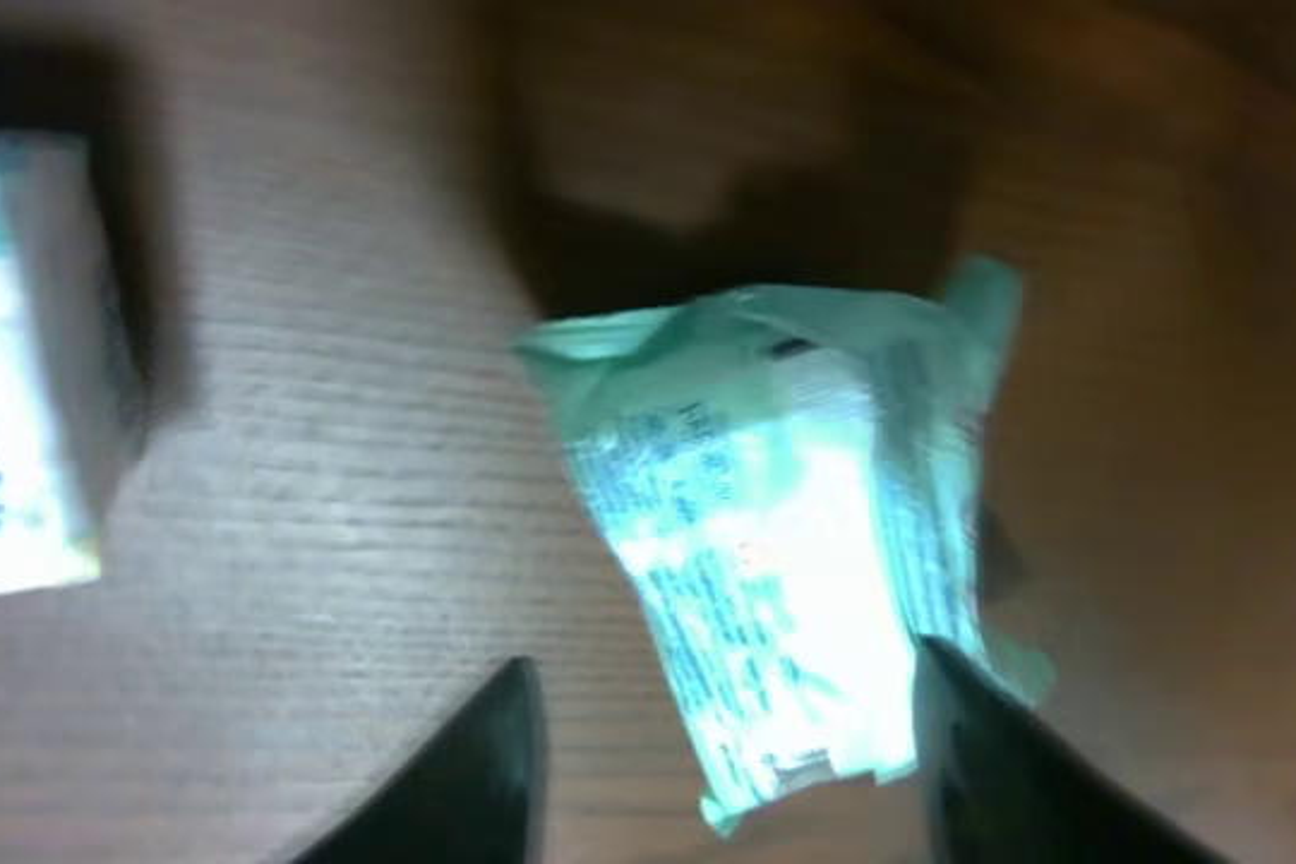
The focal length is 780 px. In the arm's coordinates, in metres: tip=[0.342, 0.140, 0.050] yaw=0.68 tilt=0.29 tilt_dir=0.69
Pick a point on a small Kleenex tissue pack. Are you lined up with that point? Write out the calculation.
Small Kleenex tissue pack: pixel (39, 373)
Spot straight below the gripper: (647, 561)
Gap right in the image ≈ -0.070 m
Gap up in the image ≈ 0.040 m
Image right, in the arm's axes = (cos(yaw), sin(yaw)) = (cos(0.68), sin(0.68)) = (0.778, 0.629)
Image up, in the arm's axes = (-sin(yaw), cos(yaw)) = (-0.629, 0.778)
Move = gap right × image right + gap up × image up = -0.070 × (0.778, 0.629) + 0.040 × (-0.629, 0.778) = (-0.080, -0.013) m
New position = tip + move = (0.342, 0.140) + (-0.080, -0.013) = (0.262, 0.127) m
Length of the move = √((-0.080)² + (-0.013)²) = 0.081 m
Lined up (within 0.02 m)? 0.081 ≥ 0.02, so no
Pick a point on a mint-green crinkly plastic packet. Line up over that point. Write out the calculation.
Mint-green crinkly plastic packet: pixel (771, 406)
Spot straight below the gripper: (647, 561)
Gap right in the image ≈ 0.019 m
Gap up in the image ≈ 0.026 m
Image right, in the arm's axes = (cos(yaw), sin(yaw)) = (cos(0.68), sin(0.68)) = (0.778, 0.629)
Image up, in the arm's axes = (-sin(yaw), cos(yaw)) = (-0.629, 0.778)
Move = gap right × image right + gap up × image up = 0.019 × (0.778, 0.629) + 0.026 × (-0.629, 0.778) = (-0.002, 0.032) m
New position = tip + move = (0.342, 0.140) + (-0.002, 0.032) = (0.340, 0.172) m
Length of the move = √((-0.002)² + 0.032²) = 0.032 m
Lined up before the move (within 0.02 m)? 0.032 ≥ 0.02, so no
